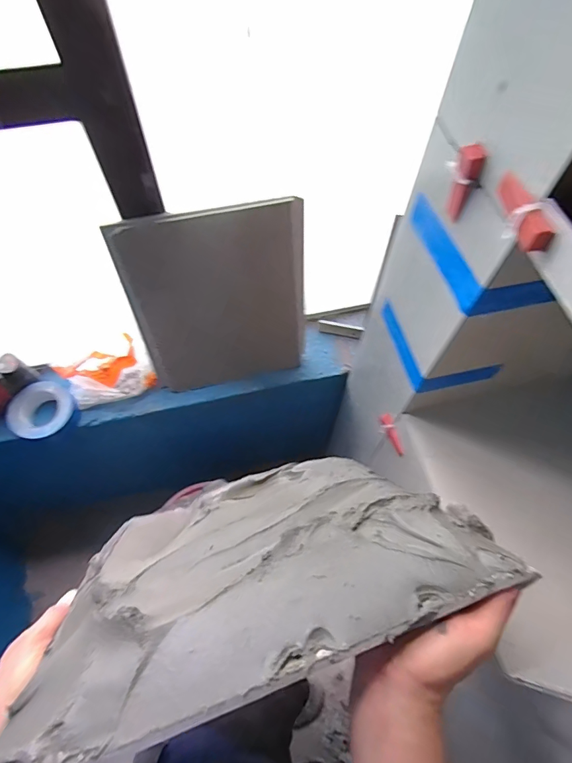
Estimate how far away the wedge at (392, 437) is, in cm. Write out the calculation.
Opposite edges: (385, 413), (399, 456)
True size ~ 7.9 cm
Apparent size = sqrt((399 - 385)**2 + (456 - 413)**2) = 45 px
Focal length ~ 420 px
Depth = focal length * true size / apparent size = 420 * 7.9 / 45 = 73.7 cm
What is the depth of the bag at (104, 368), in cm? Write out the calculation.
Opposite edges: (72, 394), (147, 360)
True size ~ 16.8 cm
Apparent size = sqrt((147 - 72)**2 + (394 - 360)**2) = 82 px
Depth = focal length * true size / apparent size = 420 * 16.8 / 82 = 86.0 cm
